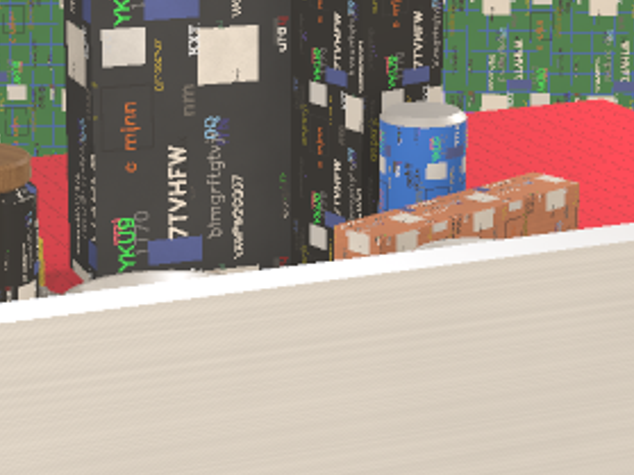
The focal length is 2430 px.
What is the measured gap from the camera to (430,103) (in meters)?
1.493

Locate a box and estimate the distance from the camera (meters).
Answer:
(351, 80), 1.489 meters

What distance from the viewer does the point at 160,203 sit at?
1.560 meters

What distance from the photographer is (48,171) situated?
1.869 m

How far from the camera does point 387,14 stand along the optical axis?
4.856 ft

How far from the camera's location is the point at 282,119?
1.576 meters

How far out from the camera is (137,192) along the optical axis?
5.094 feet

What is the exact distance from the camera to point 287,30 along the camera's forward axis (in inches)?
61.44

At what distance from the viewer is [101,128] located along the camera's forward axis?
153.3 centimetres
